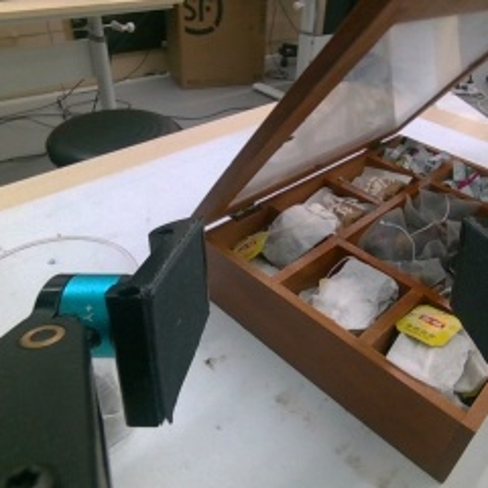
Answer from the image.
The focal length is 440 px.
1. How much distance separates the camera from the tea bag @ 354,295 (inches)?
10.1 inches
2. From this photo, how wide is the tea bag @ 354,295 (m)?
0.036 metres
